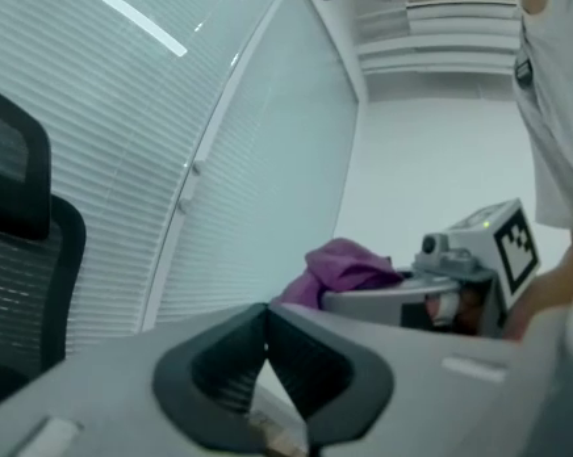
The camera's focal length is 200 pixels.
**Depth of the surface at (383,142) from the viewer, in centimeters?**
145.7 cm from the camera.

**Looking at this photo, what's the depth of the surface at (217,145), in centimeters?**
Somewhere near 52.7 cm.

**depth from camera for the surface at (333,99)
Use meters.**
It's about 1.075 m away.

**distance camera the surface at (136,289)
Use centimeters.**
It's 41.4 cm away.

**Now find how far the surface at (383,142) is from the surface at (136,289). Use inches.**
approx 69.9 in

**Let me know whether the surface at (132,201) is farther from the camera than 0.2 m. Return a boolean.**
true

